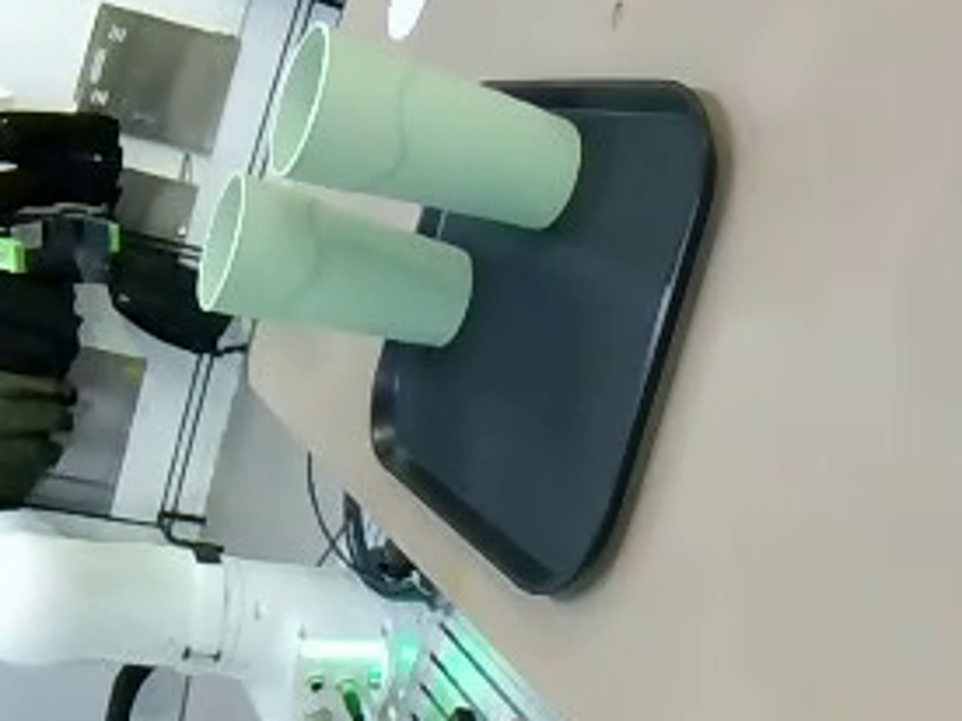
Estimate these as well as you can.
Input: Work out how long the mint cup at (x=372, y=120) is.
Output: 173 mm
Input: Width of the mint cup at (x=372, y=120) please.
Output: 71 mm
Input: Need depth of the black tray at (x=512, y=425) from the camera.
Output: 713 mm
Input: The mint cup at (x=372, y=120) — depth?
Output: 629 mm
